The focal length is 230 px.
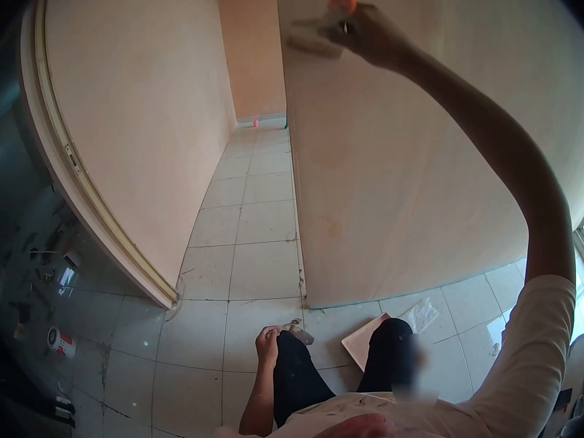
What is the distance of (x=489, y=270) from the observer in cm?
98.3

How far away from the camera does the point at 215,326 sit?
0.993 metres

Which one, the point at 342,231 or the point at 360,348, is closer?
the point at 342,231

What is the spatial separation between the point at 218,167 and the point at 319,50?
6.061ft

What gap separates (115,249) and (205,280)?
0.586 metres

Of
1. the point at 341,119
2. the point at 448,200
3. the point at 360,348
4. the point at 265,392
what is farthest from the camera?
the point at 360,348

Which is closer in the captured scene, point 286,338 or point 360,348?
point 286,338

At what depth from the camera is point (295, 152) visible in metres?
0.473

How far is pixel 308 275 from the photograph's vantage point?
82.4 centimetres

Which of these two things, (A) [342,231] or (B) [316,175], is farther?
(A) [342,231]

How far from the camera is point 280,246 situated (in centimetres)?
136.4

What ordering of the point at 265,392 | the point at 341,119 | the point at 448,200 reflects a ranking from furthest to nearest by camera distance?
the point at 448,200 → the point at 265,392 → the point at 341,119

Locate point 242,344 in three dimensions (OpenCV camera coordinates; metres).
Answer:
(-0.240, 0.591, 0.929)

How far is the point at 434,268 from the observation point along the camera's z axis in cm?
88.6

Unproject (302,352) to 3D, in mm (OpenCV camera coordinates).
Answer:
(33, 444, 654)

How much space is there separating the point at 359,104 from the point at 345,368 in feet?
3.143

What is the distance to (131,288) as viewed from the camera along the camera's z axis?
105.1cm

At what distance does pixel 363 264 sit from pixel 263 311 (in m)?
0.568

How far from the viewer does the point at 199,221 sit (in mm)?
1526

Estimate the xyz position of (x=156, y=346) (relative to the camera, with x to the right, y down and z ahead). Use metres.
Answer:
(-0.702, 0.651, 0.861)

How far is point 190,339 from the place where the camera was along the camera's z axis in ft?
3.030

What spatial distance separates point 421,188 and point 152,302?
4.724ft

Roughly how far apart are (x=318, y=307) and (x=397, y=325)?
463mm
